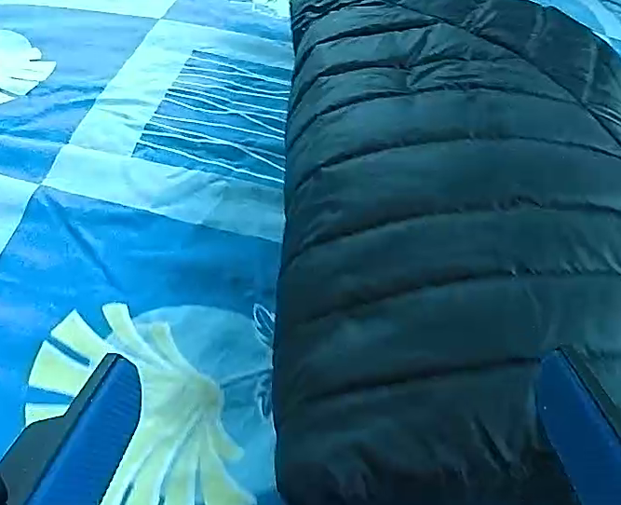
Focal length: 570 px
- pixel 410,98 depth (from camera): 0.29 m.
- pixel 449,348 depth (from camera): 0.20 m.
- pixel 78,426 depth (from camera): 0.09 m.
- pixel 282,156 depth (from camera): 0.37 m.
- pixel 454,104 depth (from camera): 0.28 m.
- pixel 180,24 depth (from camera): 0.47 m.
